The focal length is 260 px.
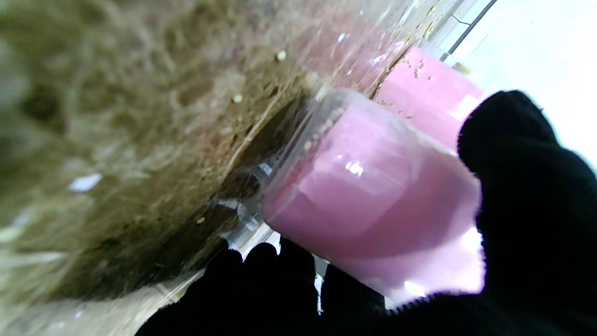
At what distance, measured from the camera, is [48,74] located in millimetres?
31

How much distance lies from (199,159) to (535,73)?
1.855ft

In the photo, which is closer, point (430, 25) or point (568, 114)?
point (430, 25)

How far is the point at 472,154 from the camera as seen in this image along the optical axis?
6.5 centimetres

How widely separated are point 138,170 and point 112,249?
0.026 m

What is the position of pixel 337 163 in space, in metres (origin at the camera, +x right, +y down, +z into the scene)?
(0.014, -0.001, 0.075)

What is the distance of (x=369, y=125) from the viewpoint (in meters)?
0.079

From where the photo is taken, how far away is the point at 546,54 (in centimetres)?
41.0

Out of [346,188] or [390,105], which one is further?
[390,105]

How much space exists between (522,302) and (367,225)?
0.127 ft

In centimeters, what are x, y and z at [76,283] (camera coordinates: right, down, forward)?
(-5.2, 2.8, 6.1)

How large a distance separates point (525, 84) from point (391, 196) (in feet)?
1.663

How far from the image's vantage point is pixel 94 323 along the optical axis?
3.25 inches

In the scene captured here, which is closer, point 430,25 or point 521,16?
point 430,25

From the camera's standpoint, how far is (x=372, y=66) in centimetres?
15.4

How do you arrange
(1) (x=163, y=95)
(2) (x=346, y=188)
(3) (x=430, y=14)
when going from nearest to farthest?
(1) (x=163, y=95) → (2) (x=346, y=188) → (3) (x=430, y=14)

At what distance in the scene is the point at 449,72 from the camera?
0.205 m

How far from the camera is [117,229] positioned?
0.199 feet

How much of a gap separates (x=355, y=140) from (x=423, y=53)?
183 millimetres

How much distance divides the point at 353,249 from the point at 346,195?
2.0 cm

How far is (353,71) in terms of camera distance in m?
0.128

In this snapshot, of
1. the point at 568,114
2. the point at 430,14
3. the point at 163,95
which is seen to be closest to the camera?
the point at 163,95

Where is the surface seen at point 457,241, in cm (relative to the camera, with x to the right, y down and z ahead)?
(5.2, 2.3, 7.9)
